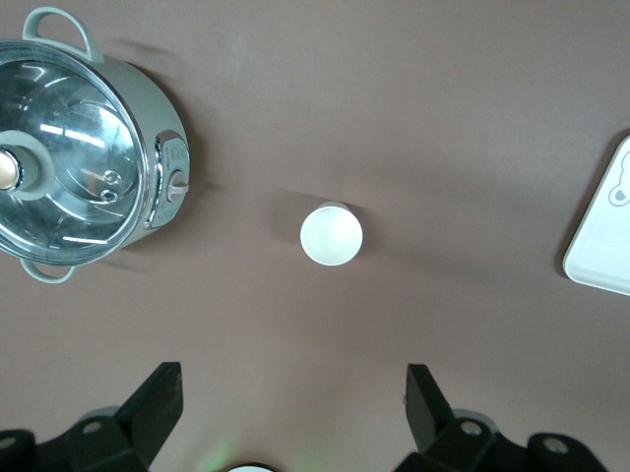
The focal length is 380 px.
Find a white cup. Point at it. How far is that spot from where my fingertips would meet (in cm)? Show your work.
Where the fingertips would meet: at (294, 384), depth ≈ 16.4 cm
White cup: at (331, 235), depth ≈ 48.0 cm
Ahead = object depth − fingertip depth = 48.0 − 16.4 = 31.6 cm
Right of the fingertips ≈ 2.7 cm
Down from the fingertips ≈ -6.8 cm
Distance = √(ahead² + right² + down²) = √(31.6² + 2.7² + (-6.8)²) = 32.4 cm
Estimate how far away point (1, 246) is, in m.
0.443
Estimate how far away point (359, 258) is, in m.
0.568
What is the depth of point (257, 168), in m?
0.537
